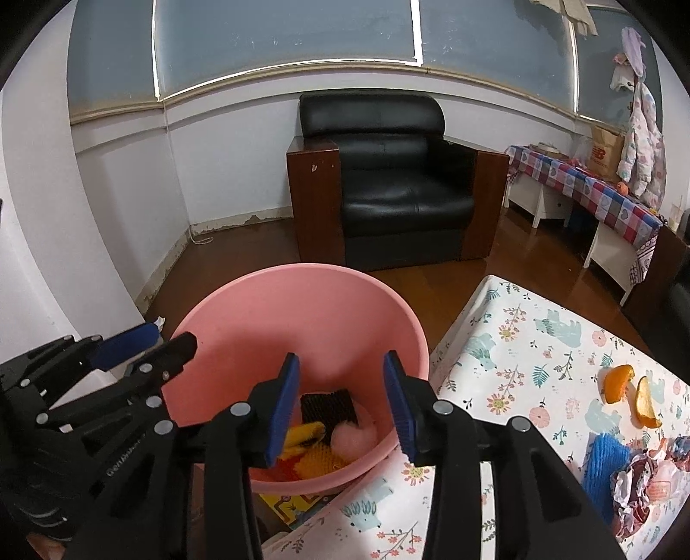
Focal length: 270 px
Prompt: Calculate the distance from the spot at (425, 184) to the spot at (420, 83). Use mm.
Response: 772 mm

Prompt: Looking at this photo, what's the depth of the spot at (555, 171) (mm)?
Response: 1127 mm

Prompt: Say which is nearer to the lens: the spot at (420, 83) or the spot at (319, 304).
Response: the spot at (319, 304)

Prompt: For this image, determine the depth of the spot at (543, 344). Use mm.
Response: 216 mm

